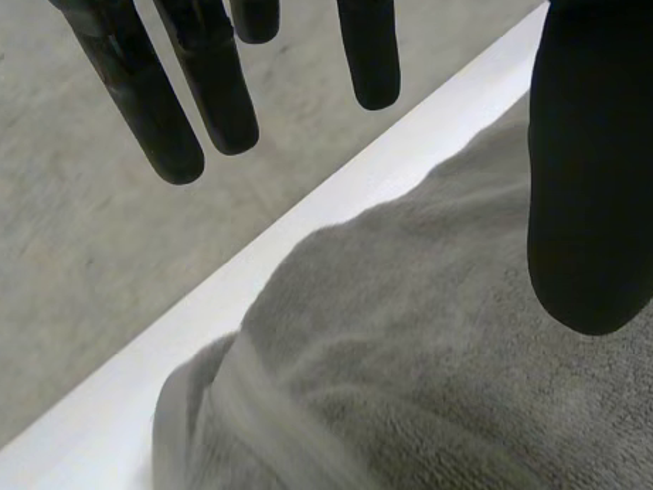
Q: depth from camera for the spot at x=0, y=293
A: Its depth is about 61.1 centimeters.
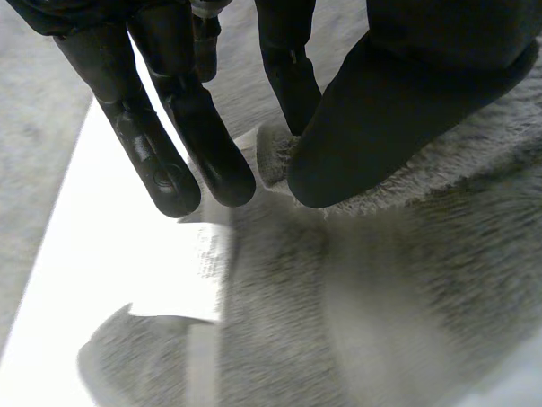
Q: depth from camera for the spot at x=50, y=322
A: Its depth is about 42.6 centimeters.
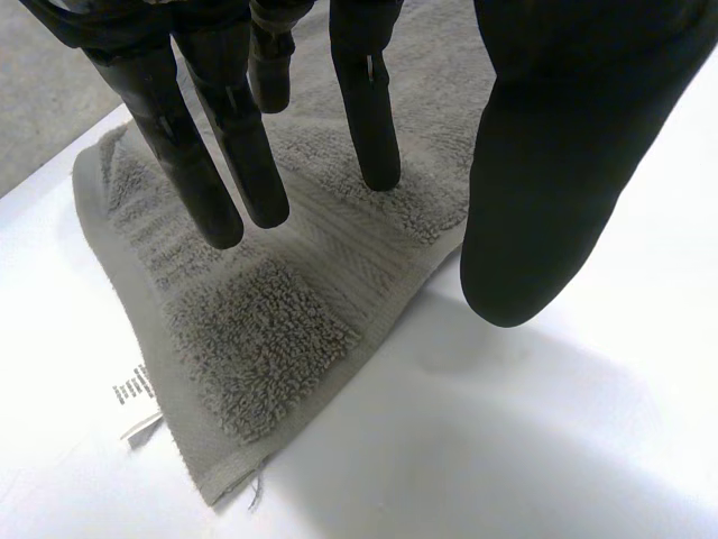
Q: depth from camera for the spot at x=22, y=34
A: Its depth is about 53.6 centimeters.
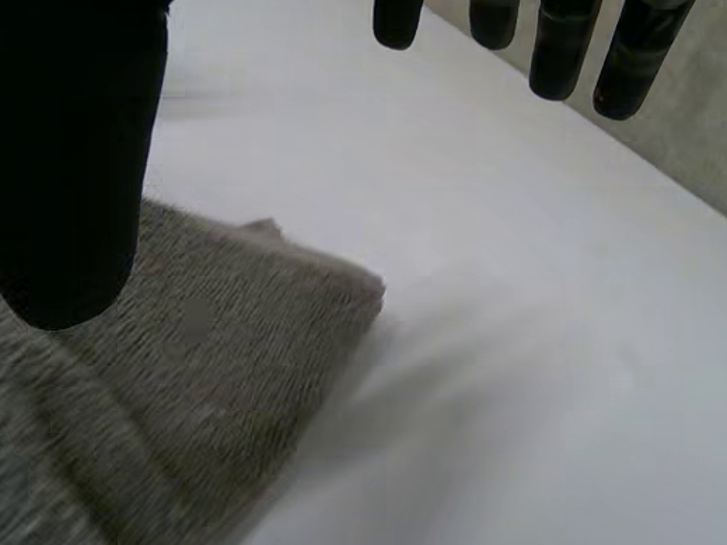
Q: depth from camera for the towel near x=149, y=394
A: Its depth is about 23.9 centimeters.
